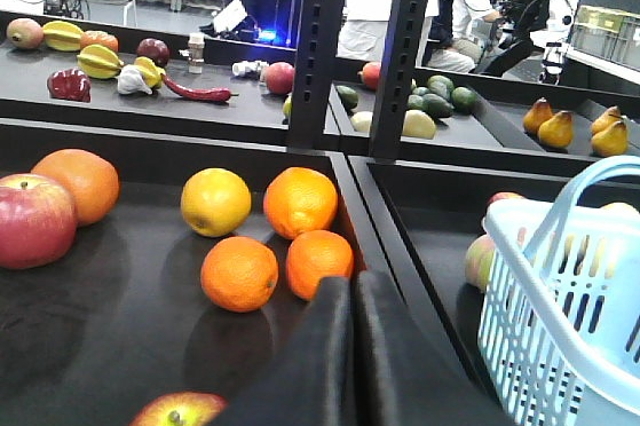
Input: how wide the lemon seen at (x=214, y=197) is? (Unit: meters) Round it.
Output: 0.08
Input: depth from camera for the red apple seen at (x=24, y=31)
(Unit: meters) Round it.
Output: 1.36
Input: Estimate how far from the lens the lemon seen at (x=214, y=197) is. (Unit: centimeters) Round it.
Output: 67
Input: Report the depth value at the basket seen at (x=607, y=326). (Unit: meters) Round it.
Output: 0.60
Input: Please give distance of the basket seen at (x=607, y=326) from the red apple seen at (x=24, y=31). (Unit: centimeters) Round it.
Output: 139
